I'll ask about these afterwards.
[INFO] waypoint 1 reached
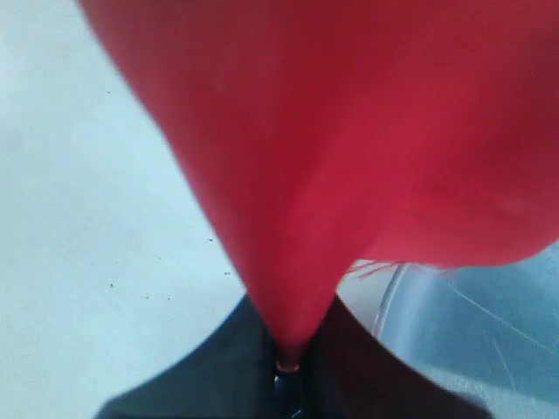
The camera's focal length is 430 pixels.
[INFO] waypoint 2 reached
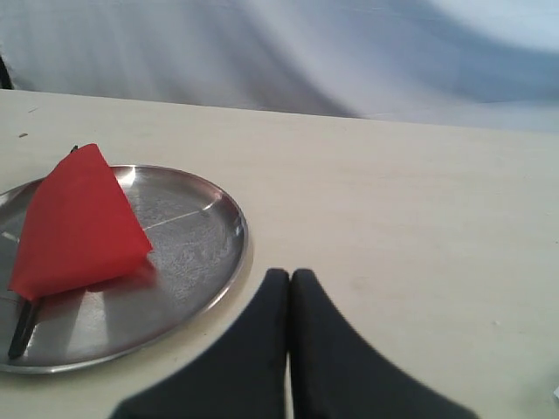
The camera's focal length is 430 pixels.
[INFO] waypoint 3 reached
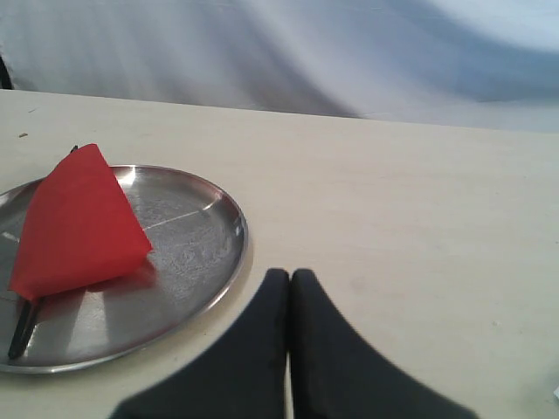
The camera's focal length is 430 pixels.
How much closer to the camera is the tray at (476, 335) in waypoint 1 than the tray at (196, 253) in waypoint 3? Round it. 21cm
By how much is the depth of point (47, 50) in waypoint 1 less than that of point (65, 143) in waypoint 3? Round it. 24cm
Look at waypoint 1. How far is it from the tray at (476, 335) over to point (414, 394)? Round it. 14cm
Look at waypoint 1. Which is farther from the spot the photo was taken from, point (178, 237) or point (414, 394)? point (178, 237)
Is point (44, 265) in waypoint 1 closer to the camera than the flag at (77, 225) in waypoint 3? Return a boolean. true
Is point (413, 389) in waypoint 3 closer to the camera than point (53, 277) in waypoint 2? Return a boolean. true
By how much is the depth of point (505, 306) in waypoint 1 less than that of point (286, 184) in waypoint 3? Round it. 33cm
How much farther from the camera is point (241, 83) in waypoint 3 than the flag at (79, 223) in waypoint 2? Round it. 72cm
